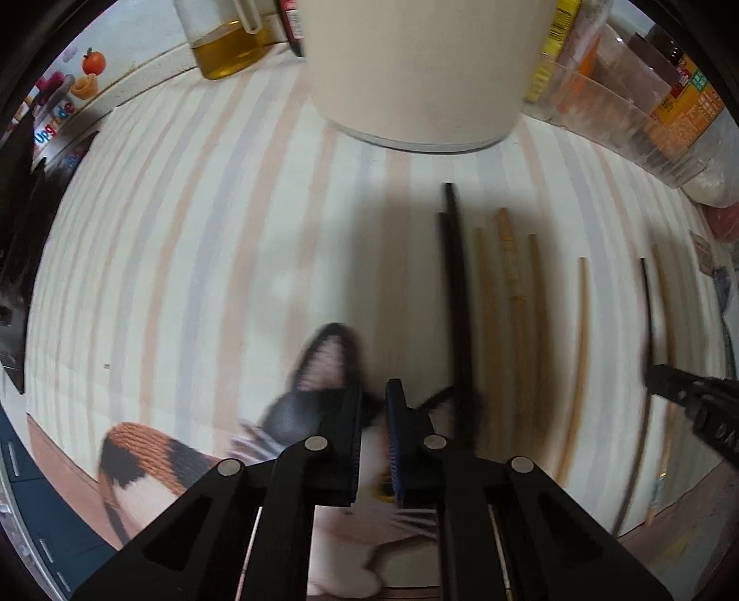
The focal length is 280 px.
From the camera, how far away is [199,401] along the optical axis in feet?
0.41

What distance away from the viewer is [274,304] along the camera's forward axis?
0.437ft

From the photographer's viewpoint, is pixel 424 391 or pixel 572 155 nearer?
pixel 424 391

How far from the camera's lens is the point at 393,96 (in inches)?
4.33

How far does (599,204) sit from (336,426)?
0.21 metres

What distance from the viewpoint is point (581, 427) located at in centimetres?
11.5

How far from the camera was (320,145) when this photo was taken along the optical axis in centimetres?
15.3

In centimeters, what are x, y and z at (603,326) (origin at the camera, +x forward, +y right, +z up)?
(12.5, 13.6, -0.7)

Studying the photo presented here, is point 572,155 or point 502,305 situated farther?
point 572,155

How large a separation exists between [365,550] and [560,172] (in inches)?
10.20

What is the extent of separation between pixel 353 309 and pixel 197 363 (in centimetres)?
8.8

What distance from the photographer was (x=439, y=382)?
0.12m

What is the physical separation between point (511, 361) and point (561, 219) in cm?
9.6

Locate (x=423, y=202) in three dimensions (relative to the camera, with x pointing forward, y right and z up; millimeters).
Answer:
(142, 28, 60)

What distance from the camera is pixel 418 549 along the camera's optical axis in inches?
4.18

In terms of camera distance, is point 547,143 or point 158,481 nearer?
point 158,481

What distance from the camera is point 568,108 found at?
13.8cm

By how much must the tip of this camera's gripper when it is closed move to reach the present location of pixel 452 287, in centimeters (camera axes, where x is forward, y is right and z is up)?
(0.1, 3.9, 4.8)

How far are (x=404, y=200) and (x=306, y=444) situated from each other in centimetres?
12.4

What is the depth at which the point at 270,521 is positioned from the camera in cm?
4.5

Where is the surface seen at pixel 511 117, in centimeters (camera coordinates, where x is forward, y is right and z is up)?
(13.0, 8.8, 12.3)

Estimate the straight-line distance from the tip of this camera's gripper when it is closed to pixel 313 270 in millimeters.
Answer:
63

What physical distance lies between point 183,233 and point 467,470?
189mm

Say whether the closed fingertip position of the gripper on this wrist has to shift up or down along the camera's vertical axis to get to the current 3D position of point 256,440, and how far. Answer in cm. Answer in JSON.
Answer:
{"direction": "down", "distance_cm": 2.7}

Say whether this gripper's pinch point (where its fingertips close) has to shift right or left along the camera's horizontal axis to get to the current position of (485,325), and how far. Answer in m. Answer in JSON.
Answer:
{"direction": "right", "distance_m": 0.055}
